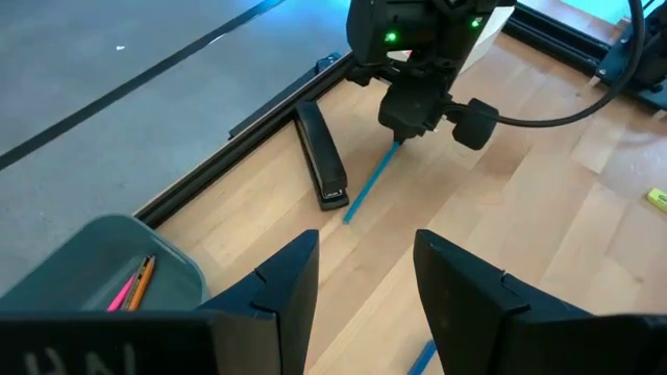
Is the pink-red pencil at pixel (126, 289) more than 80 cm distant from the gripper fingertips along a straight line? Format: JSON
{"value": false}
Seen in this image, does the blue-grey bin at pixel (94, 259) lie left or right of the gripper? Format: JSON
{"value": "left"}
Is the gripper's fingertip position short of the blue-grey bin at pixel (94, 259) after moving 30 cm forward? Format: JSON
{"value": false}
